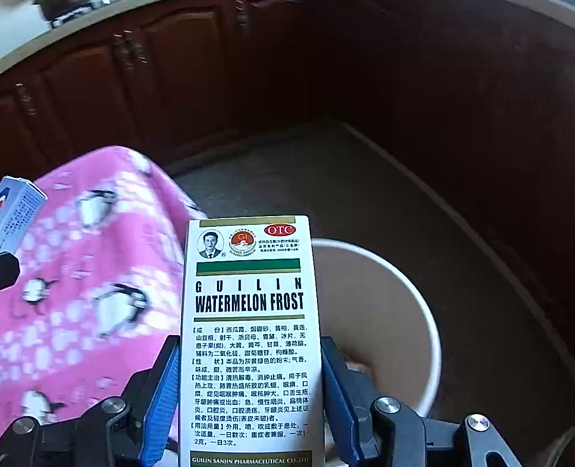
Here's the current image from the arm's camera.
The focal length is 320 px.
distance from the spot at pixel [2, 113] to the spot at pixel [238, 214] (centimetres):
101
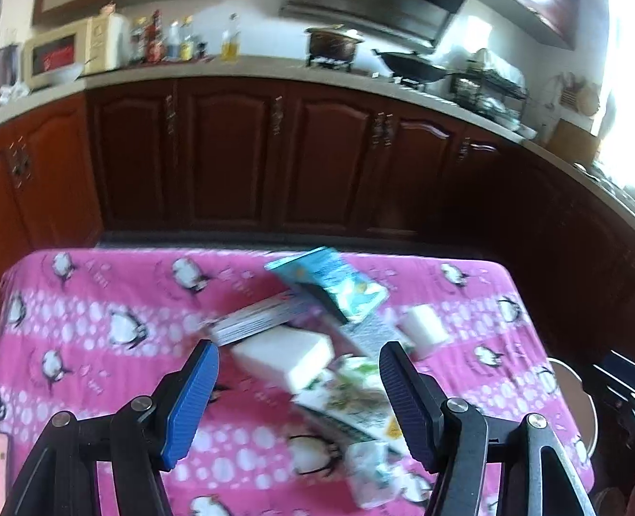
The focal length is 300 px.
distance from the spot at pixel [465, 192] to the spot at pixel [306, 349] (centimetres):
141
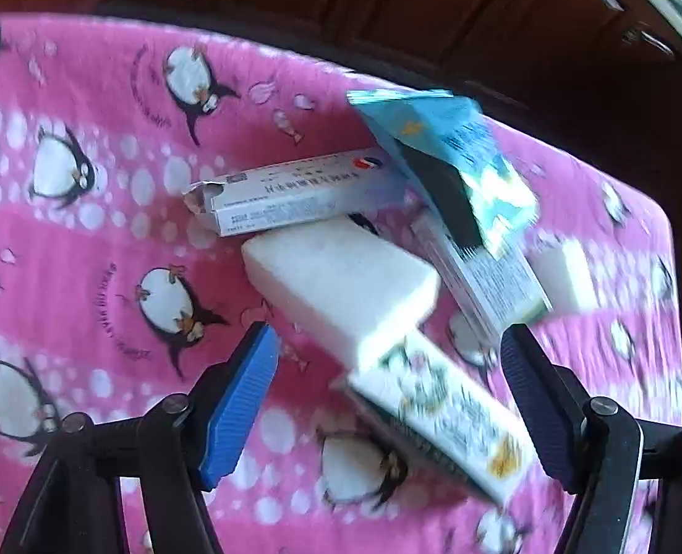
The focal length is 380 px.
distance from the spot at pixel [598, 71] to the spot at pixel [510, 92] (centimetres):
34
